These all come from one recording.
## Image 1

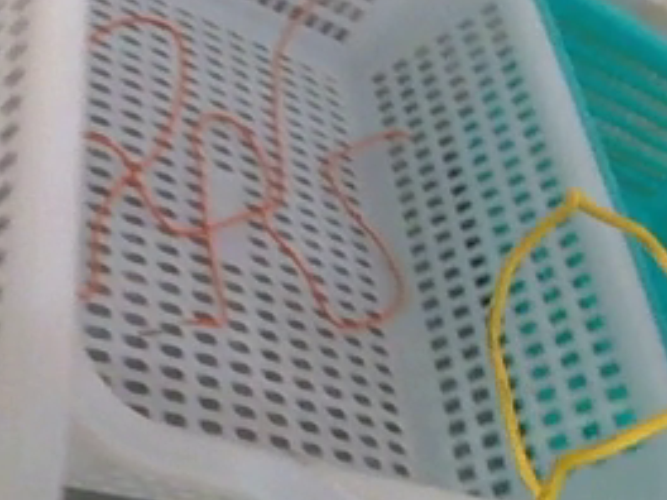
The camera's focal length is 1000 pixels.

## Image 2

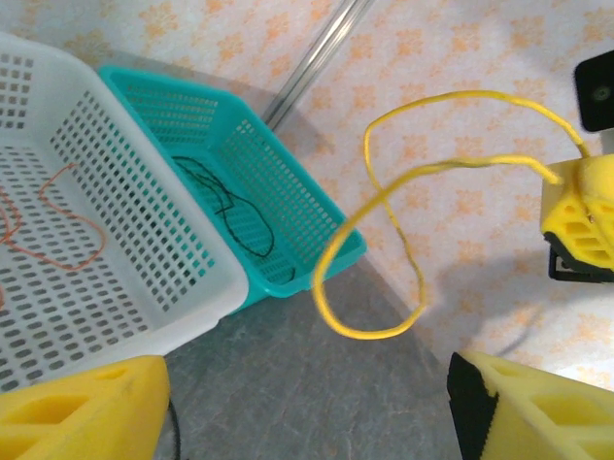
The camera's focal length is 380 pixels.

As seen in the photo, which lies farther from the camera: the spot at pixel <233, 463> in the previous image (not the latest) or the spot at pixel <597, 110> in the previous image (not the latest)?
Looking at the spot at pixel <233, 463> in the previous image (not the latest) and the spot at pixel <597, 110> in the previous image (not the latest), the one further back is the spot at pixel <597, 110> in the previous image (not the latest).
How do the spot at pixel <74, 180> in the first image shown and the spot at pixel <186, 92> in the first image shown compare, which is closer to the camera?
The nearer to the camera, of the spot at pixel <74, 180> in the first image shown and the spot at pixel <186, 92> in the first image shown, is the spot at pixel <74, 180> in the first image shown.
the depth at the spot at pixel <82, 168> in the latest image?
The camera is separated from the spot at pixel <82, 168> in the latest image by 16.2 inches.
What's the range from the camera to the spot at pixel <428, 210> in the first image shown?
From where the picture was taken, the spot at pixel <428, 210> in the first image shown is about 19.4 inches away.
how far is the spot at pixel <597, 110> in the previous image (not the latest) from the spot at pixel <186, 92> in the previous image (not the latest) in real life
The distance of the spot at pixel <186, 92> in the previous image (not the latest) from the spot at pixel <597, 110> in the previous image (not the latest) is about 11.3 inches.
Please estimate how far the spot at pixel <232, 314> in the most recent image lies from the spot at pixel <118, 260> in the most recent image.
Between the spot at pixel <232, 314> in the most recent image and the spot at pixel <118, 260> in the most recent image, the distance is 5.6 inches.
